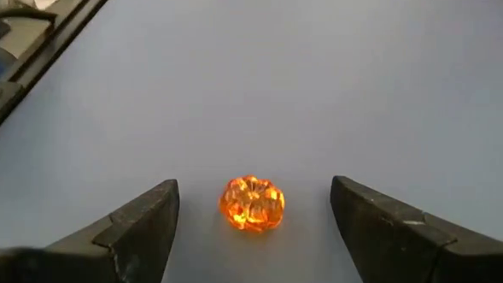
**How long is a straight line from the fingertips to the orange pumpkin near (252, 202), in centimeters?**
My estimate: 0.9 centimeters.

